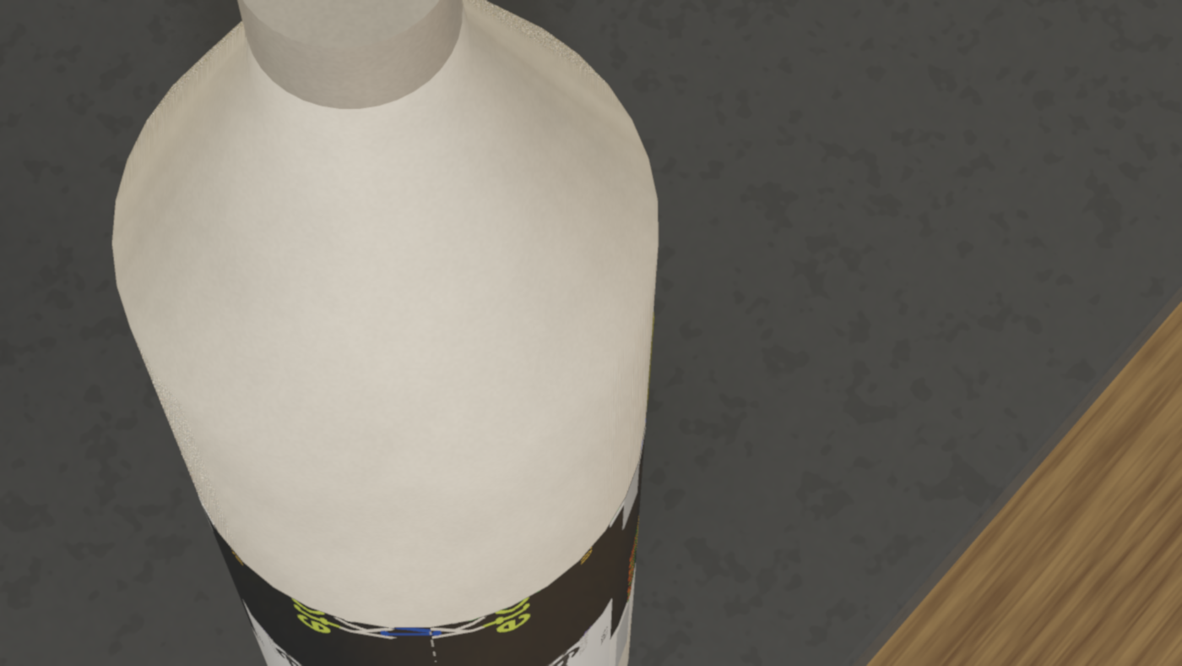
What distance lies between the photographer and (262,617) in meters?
0.478

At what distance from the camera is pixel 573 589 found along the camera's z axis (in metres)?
0.457

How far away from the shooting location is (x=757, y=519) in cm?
61.2

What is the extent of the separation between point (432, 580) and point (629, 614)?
0.134 meters

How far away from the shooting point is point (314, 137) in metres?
0.331

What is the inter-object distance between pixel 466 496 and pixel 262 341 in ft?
0.151

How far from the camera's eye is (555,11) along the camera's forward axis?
67.4 cm

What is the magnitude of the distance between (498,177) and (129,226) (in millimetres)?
68

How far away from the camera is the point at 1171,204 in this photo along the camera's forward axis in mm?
650

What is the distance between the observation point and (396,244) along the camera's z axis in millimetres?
342

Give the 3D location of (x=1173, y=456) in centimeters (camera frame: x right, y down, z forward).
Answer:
(36.1, 7.6, 148.1)

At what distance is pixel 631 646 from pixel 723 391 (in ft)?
0.241

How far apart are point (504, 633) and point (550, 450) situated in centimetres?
8.1

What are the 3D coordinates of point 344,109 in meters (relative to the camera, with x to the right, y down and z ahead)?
(-0.033, -0.030, 0.323)

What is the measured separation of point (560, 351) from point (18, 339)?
30.3 centimetres

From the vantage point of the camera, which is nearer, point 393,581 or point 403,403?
point 403,403

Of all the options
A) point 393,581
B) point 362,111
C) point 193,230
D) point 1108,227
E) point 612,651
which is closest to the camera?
point 362,111

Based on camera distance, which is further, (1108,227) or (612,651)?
(1108,227)

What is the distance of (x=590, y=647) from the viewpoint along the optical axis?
0.505 metres

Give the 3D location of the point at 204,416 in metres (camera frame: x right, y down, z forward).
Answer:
(-0.060, 0.013, 0.372)

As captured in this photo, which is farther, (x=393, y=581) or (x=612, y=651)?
(x=612, y=651)

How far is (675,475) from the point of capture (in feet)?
2.025

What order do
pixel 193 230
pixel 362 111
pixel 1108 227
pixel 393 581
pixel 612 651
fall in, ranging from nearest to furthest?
pixel 362 111, pixel 193 230, pixel 393 581, pixel 612 651, pixel 1108 227
